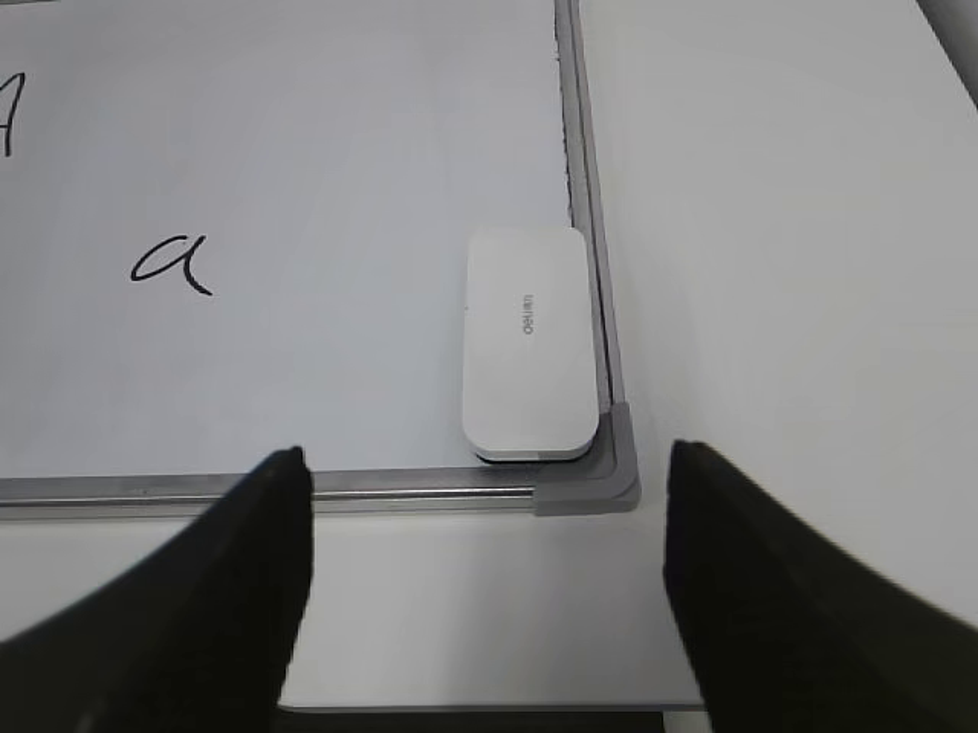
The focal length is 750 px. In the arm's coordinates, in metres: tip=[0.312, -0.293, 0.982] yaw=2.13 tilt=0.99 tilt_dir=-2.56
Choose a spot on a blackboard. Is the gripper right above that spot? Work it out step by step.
Blackboard: pixel (352, 138)
Where the gripper would land: (501, 686)
Error right in the picture ≈ -0.087 m
Error up in the picture ≈ 0.326 m
Picture right, in the arm's axes = (cos(yaw), sin(yaw)) = (cos(2.13), sin(2.13)) = (-0.531, 0.848)
Picture up, in the arm's axes = (-sin(yaw), cos(yaw)) = (-0.848, -0.531)
Move = error right × picture right + error up × picture up = -0.087 × (-0.531, 0.848) + 0.326 × (-0.848, -0.531) = (-0.230, -0.247) m
Target = tip + move = (0.312, -0.293) + (-0.230, -0.247) = (0.082, -0.540) m
Distance to move = √((-0.230)² + (-0.247)²) = 0.338 m
Lined up (within 0.02 m)? 0.338 ≥ 0.02, so no
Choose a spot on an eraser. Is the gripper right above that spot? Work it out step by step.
Eraser: pixel (529, 339)
Where the gripper would land: (501, 686)
Error right in the picture ≈ 0.018 m
Error up in the picture ≈ 0.143 m
Picture right, in the arm's axes = (cos(yaw), sin(yaw)) = (cos(2.13), sin(2.13)) = (-0.531, 0.848)
Picture up, in the arm's axes = (-sin(yaw), cos(yaw)) = (-0.848, -0.531)
Move = error right × picture right + error up × picture up = 0.018 × (-0.531, 0.848) + 0.143 × (-0.848, -0.531) = (-0.131, -0.061) m
Target = tip + move = (0.312, -0.293) + (-0.131, -0.061) = (0.181, -0.354) m
Distance to move = √((-0.131)² + (-0.061)²) = 0.145 m
Lined up (within 0.02 m)? 0.145 ≥ 0.02, so no
